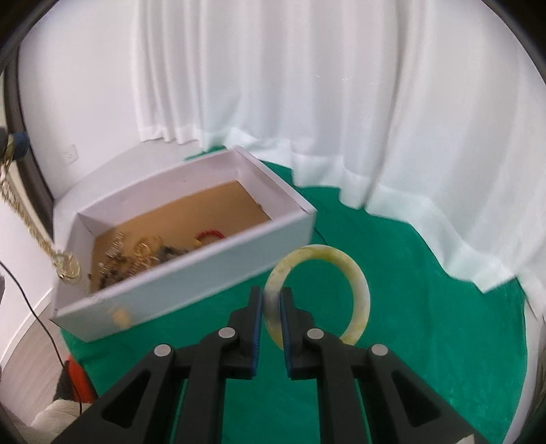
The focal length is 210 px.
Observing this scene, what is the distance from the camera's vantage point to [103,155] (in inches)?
31.07

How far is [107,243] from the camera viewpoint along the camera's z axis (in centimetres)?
40.3

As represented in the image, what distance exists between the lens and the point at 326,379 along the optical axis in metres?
0.055

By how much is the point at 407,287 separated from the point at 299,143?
1.327 feet

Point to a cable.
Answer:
(35,316)

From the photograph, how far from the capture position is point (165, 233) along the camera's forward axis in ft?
1.390

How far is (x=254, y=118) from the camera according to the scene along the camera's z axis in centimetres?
55.7

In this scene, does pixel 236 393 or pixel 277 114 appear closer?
pixel 236 393

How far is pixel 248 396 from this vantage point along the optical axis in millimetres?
216

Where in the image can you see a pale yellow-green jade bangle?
[355,280]

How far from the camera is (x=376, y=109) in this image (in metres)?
0.321

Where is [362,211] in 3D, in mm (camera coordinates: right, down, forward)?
(224, -58, 469)

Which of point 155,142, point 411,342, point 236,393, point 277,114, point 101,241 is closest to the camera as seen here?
point 236,393

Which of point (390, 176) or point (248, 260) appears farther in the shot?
point (390, 176)

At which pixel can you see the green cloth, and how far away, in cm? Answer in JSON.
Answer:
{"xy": [427, 307], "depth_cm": 27.9}

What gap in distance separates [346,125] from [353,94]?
7.9cm

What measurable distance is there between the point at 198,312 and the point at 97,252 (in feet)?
1.070

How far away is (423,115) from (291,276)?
402 millimetres

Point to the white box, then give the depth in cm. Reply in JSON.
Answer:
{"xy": [191, 273], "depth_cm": 27.3}

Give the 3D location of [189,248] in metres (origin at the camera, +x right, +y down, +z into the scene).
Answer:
(-0.161, 0.026, 0.395)

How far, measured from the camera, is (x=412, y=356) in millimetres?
231
